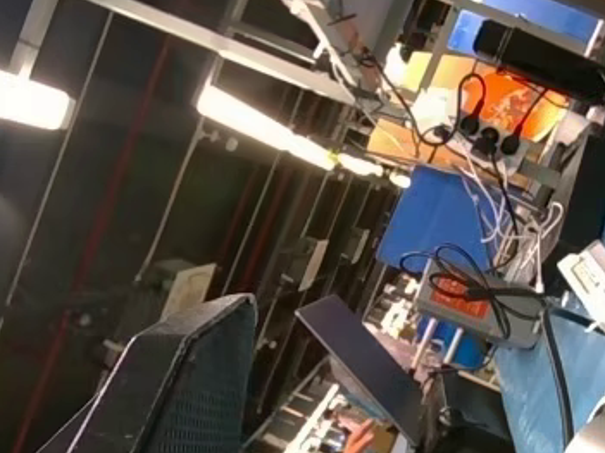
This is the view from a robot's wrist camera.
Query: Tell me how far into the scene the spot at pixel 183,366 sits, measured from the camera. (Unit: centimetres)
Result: 7.5 centimeters
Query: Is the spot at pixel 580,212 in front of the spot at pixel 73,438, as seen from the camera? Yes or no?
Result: no
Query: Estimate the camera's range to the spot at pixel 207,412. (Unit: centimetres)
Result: 8.1 centimeters
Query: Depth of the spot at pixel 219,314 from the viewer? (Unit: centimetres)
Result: 9.1 centimeters
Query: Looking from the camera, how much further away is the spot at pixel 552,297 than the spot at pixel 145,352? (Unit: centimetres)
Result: 65.4 centimeters
